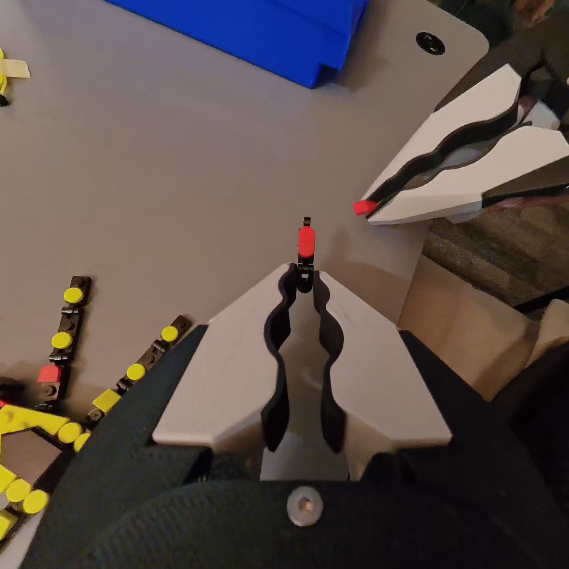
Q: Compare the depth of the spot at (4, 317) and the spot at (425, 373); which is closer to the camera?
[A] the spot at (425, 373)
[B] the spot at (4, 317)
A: A
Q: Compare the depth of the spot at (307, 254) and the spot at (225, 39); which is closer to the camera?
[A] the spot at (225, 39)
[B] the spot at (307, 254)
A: B
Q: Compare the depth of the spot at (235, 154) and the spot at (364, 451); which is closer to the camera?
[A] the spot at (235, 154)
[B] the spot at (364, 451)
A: B
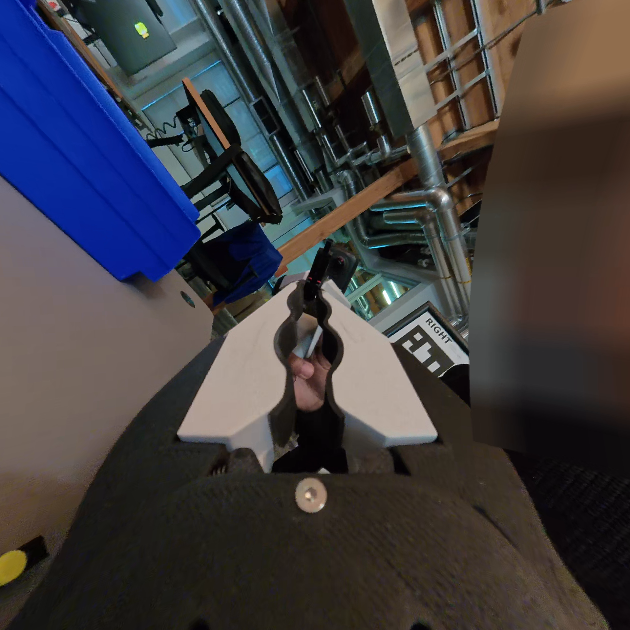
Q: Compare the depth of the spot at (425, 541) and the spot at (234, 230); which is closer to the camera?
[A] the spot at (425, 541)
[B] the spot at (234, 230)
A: A
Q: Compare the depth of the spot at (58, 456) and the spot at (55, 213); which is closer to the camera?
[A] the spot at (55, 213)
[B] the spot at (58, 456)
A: B
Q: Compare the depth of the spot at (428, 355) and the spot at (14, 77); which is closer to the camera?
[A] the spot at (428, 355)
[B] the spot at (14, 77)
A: B
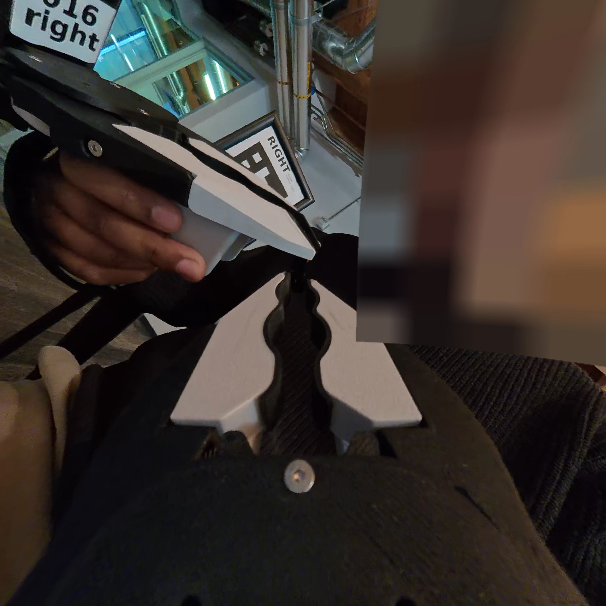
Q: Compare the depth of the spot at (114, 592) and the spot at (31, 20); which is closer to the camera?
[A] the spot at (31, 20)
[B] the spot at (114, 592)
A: B
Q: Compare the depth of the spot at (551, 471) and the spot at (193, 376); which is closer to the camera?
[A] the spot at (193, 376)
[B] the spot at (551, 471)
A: A
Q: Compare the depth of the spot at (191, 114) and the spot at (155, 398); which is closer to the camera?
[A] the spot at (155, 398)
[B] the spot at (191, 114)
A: A
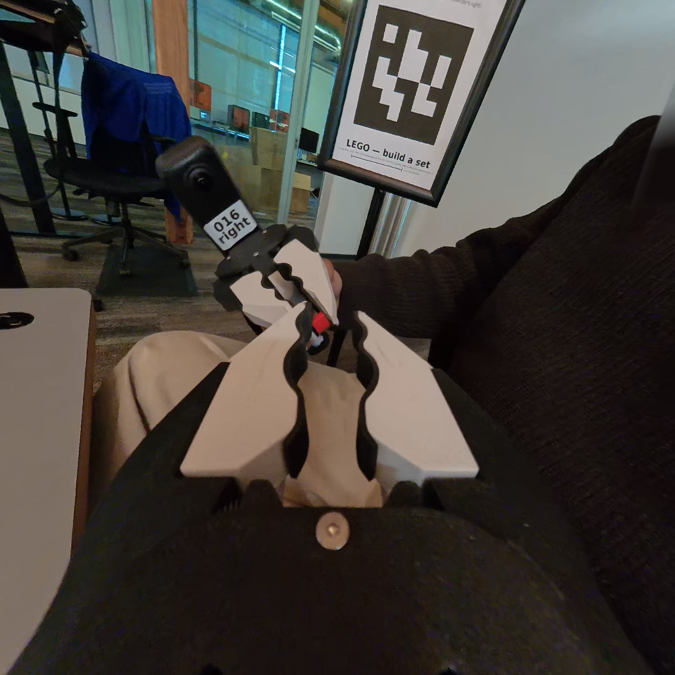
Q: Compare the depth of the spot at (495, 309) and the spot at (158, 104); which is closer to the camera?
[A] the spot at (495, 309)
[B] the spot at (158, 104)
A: A
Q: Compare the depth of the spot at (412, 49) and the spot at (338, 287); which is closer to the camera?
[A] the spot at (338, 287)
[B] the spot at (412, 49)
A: A
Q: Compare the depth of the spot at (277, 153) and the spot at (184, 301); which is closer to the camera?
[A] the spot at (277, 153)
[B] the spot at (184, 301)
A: B
